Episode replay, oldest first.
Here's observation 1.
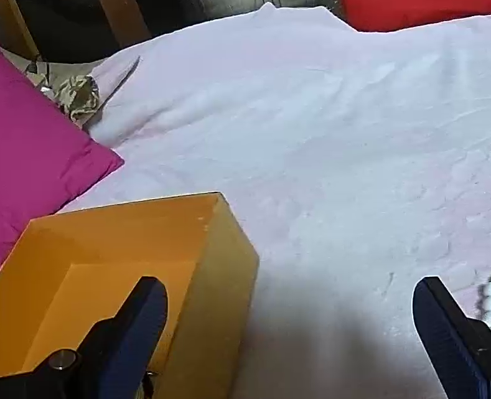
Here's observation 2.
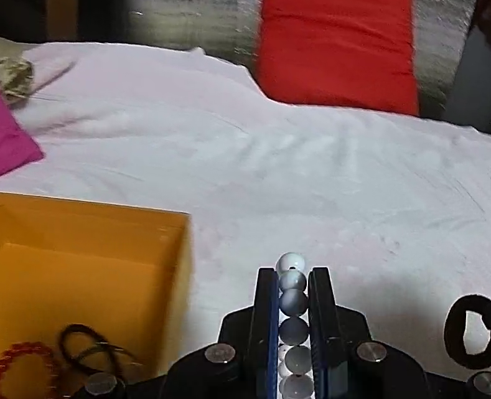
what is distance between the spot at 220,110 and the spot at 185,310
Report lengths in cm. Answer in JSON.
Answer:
{"estimate_cm": 39.8}
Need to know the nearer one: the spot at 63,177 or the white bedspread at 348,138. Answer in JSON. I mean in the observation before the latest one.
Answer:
{"estimate": "white bedspread at 348,138"}
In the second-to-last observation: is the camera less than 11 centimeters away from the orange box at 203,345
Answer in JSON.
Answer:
{"estimate": false}
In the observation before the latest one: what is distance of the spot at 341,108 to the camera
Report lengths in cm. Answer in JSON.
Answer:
{"estimate_cm": 39.4}
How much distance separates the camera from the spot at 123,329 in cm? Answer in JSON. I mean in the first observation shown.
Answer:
{"estimate_cm": 9.0}
